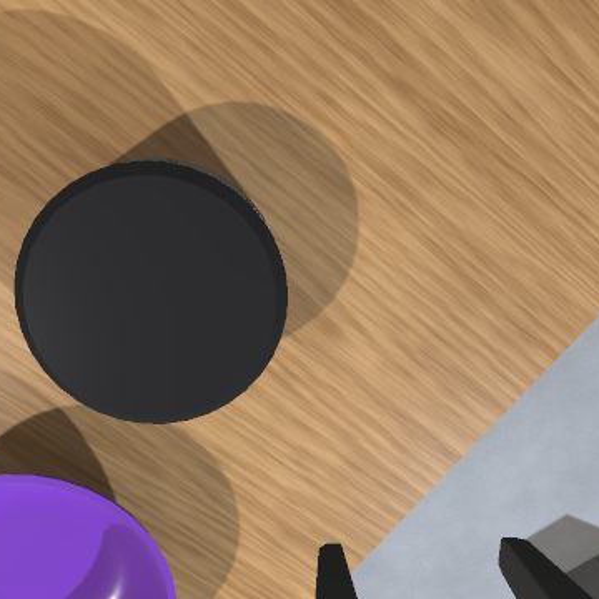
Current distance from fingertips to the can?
11.5 centimeters.
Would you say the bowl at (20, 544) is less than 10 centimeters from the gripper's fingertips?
Nope.
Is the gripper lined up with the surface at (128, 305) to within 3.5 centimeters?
Nope.
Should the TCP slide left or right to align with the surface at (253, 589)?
Left.
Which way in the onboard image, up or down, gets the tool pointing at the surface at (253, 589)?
Down.
